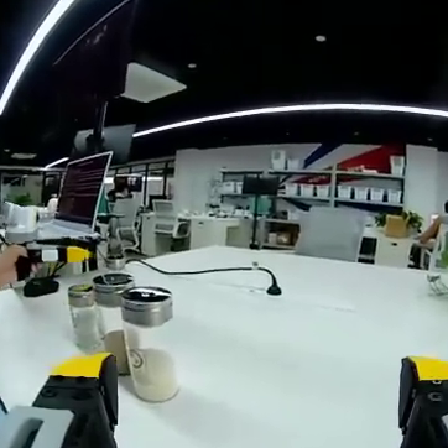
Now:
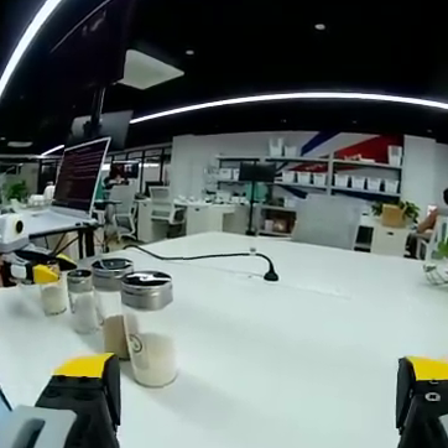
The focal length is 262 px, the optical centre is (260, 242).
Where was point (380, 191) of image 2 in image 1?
[383, 201]
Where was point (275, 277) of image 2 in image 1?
[278, 291]
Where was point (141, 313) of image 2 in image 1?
[142, 329]
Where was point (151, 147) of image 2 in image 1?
[154, 161]
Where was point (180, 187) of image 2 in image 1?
[183, 201]
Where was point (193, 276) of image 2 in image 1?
[195, 291]
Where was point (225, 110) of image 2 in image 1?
[228, 124]
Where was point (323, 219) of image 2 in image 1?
[327, 231]
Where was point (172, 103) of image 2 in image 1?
[175, 116]
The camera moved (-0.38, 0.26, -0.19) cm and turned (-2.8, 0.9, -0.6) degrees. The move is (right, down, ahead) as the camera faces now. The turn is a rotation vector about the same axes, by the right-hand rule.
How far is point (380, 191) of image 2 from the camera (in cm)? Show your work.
Same point in image 1: (383, 201)
Lens distortion: too large to triangulate
Depth ~ 450.1 cm
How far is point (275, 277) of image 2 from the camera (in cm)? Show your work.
Same point in image 1: (278, 291)
Lens distortion: small
Without the rotation = (278, 291) rotated by (2.8, -0.9, 0.6) degrees = (273, 278)
Parallax in x = 273 - 275 = -2 px, too small to triangulate
Depth ~ 64.6 cm
